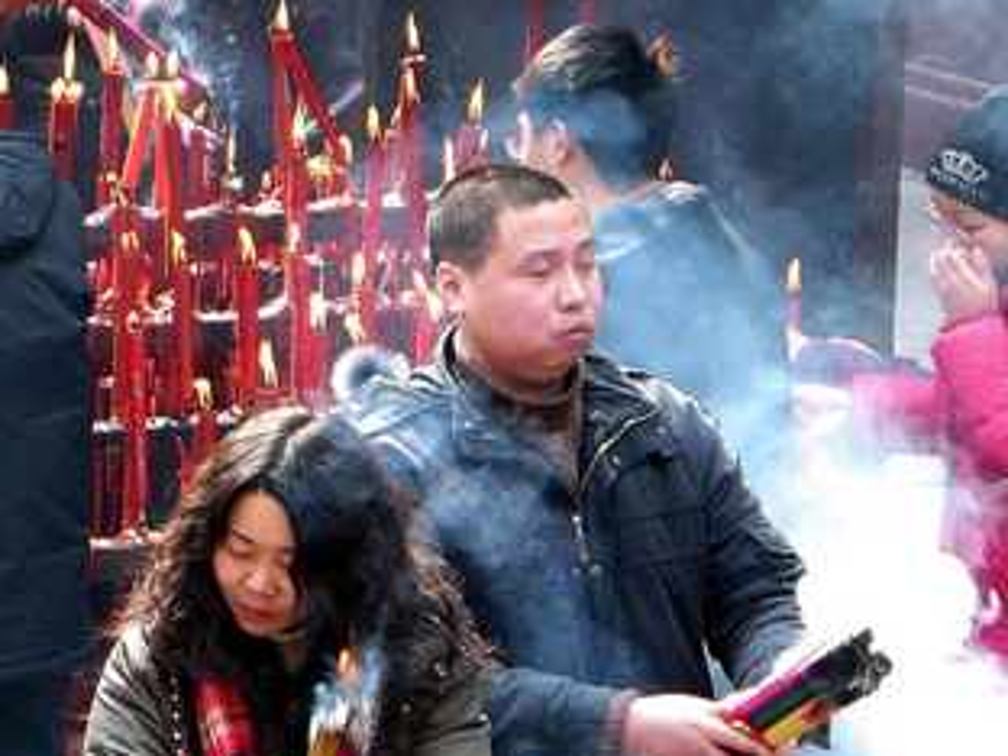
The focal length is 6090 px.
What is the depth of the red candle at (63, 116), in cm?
1171.9
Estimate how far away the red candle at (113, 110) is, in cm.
1197.7
